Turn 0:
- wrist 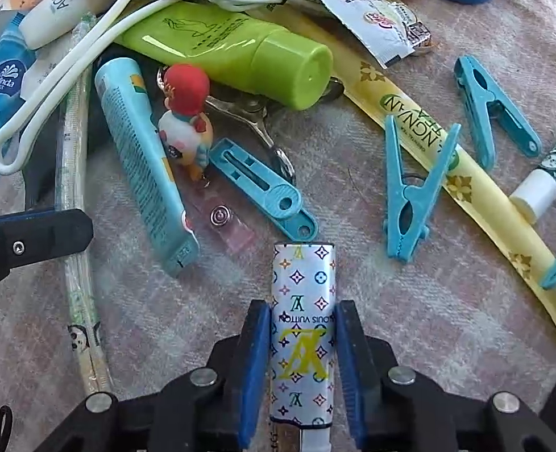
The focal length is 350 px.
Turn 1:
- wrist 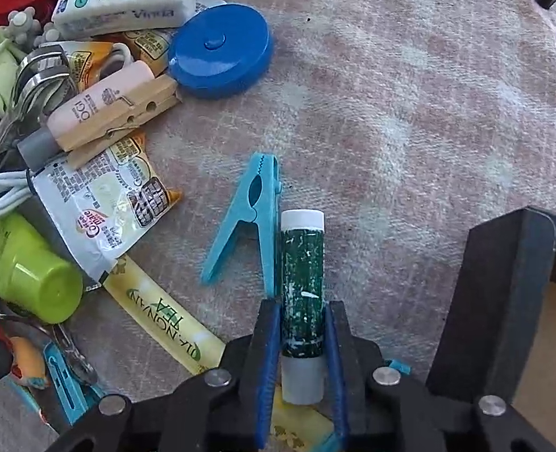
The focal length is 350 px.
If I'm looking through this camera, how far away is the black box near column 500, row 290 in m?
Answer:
0.082 metres from the camera.
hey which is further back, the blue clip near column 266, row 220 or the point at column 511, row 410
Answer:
The blue clip near column 266, row 220 is the more distant one.
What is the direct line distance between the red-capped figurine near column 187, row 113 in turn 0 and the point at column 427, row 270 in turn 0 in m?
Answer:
I get 0.109 metres.
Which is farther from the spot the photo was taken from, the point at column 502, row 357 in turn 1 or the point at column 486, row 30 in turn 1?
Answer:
The point at column 486, row 30 in turn 1.
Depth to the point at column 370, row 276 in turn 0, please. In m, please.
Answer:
Depth: 0.128 metres.
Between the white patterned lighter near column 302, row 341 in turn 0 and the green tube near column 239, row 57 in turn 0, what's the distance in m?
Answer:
Just about 0.103 metres.
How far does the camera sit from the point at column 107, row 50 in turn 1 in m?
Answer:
Somewhere near 0.146 metres.
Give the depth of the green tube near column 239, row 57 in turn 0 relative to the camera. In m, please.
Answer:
That's 0.116 metres.
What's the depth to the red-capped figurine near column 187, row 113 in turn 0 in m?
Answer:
About 0.125 metres from the camera.
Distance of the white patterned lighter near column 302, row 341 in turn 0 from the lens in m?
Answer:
That's 0.113 metres.
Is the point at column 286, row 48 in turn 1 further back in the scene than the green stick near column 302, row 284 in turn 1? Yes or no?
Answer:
Yes.
